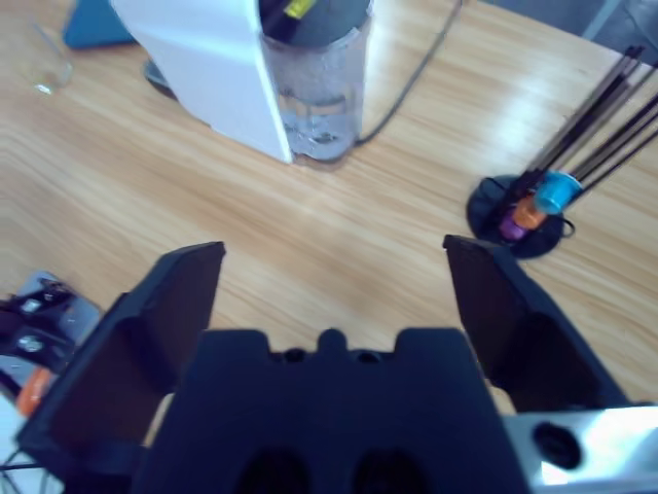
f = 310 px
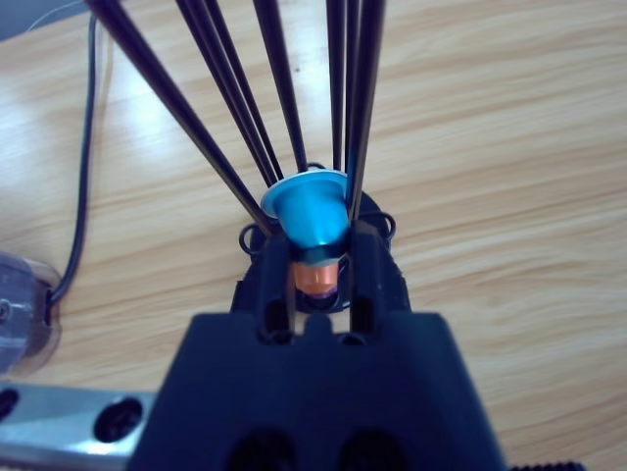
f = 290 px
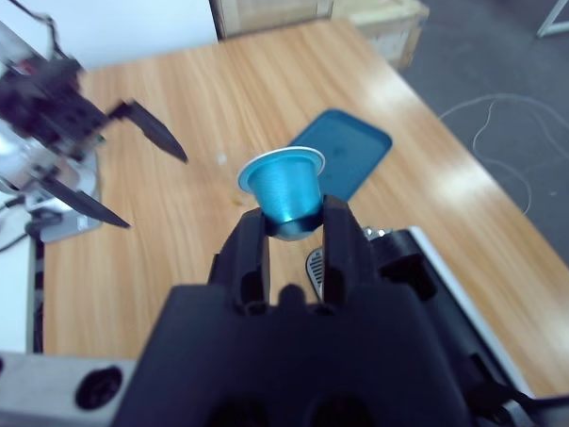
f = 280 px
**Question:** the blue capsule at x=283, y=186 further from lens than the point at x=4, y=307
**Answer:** Nope.

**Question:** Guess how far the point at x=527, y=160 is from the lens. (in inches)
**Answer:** About 58.8 inches.

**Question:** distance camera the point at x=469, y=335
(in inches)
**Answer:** About 7.5 inches.

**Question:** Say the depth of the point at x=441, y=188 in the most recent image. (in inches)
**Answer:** About 20.3 inches.

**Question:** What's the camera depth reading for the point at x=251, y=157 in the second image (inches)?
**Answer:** About 10.4 inches.

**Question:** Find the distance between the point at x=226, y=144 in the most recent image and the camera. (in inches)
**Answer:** About 23.1 inches.

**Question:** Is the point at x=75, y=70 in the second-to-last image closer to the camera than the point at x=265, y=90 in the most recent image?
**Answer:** Yep.

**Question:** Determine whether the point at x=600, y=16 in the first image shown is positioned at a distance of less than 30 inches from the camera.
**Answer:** Nope.

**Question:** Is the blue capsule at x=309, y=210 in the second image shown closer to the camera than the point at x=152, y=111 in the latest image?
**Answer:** Yep.

